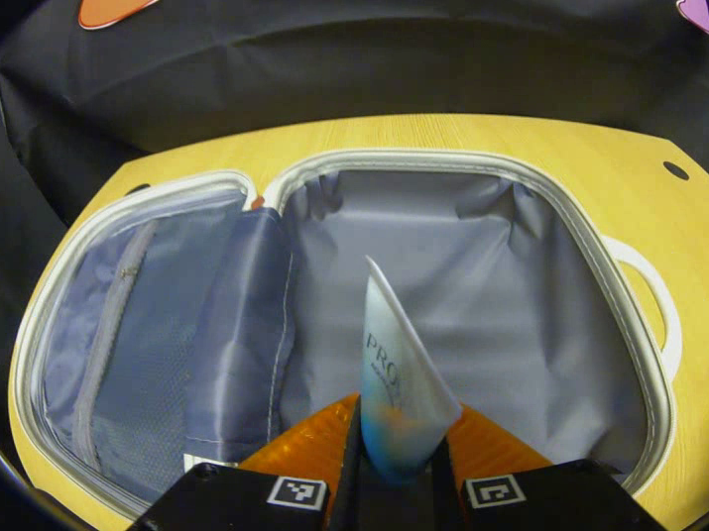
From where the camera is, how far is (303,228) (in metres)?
0.24

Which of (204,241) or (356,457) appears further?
(204,241)

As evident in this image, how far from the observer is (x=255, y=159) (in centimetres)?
36.4

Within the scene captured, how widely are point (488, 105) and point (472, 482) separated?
47.1cm

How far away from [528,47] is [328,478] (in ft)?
1.65

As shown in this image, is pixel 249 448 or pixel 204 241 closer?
pixel 249 448

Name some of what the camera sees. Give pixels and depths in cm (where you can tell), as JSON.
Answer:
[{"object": "white-and-blue squeeze tube", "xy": [396, 380]}, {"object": "open white-rimmed suitcase", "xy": [610, 262], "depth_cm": 13.4}]

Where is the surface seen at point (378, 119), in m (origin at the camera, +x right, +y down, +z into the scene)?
(0.026, -0.228, 0.389)

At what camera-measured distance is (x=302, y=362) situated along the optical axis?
0.597 ft

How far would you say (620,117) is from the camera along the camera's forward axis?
0.33 m

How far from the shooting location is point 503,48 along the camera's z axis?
10.96 inches

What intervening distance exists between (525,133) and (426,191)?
9.83 inches

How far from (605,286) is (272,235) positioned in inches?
7.81

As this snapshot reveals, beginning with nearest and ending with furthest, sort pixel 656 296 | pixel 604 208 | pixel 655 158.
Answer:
pixel 656 296
pixel 604 208
pixel 655 158

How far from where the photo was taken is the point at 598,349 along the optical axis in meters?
0.13

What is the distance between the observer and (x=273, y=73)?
0.33m

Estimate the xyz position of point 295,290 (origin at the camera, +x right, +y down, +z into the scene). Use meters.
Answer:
(-0.038, 0.018, 0.198)

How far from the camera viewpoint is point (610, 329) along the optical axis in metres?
0.13
